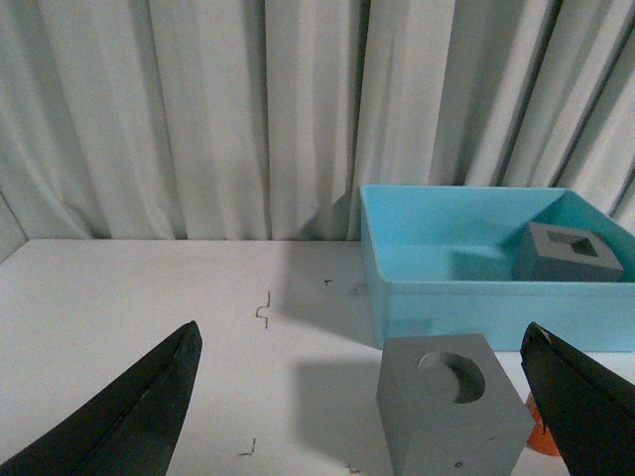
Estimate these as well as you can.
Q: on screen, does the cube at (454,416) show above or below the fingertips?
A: below
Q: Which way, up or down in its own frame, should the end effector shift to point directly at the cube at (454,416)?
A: down
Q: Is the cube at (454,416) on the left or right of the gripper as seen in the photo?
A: right
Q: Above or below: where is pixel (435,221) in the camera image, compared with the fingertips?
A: above
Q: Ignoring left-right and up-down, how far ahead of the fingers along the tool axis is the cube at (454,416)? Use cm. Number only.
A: 10.3
